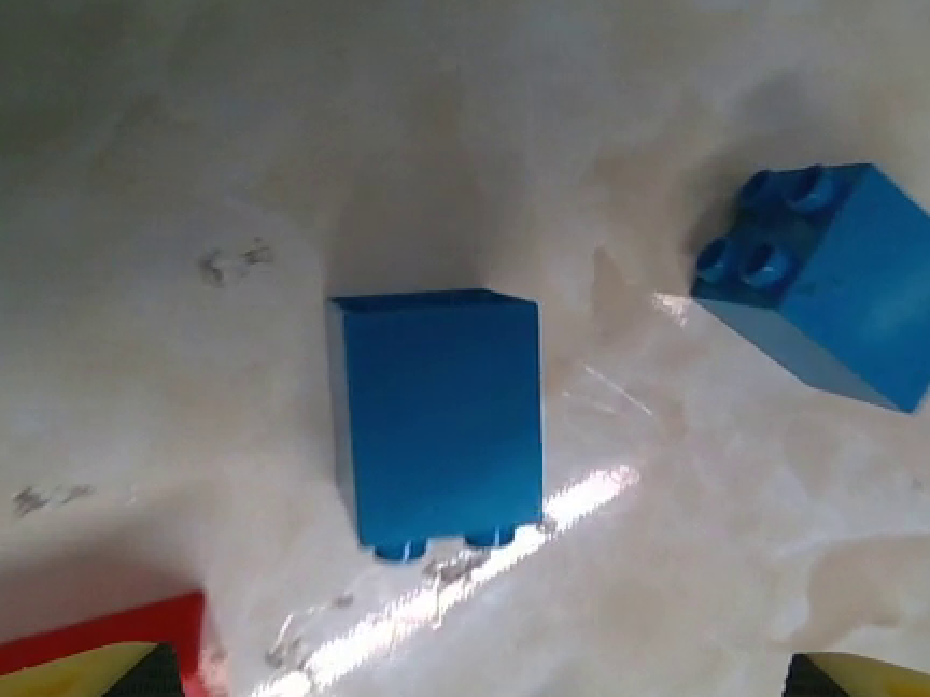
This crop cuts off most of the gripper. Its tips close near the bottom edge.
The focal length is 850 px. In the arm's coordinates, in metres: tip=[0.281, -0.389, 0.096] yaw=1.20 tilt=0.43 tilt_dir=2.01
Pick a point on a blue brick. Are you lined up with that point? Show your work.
Blue brick: pixel (435, 418)
Going straight down, the gripper lands at: (395, 549)
Error right in the image ≈ 0.007 m
Error up in the image ≈ 0.022 m
Image right, in the arm's axes = (cos(yaw), sin(yaw)) = (cos(1.20), sin(1.20)) = (0.362, 0.932)
Image up, in the arm's axes = (-sin(yaw), cos(yaw)) = (-0.932, 0.362)
Move = error right × image right + error up × image up = 0.007 × (0.362, 0.932) + 0.022 × (-0.932, 0.362) = (-0.018, 0.014) m
New position = tip + move = (0.281, -0.389) + (-0.018, 0.014) = (0.263, -0.375) m
Distance to move = √((-0.018)² + 0.014²) = 0.023 m
Lined up (within 0.02 m)? 0.023 ≥ 0.02, so no
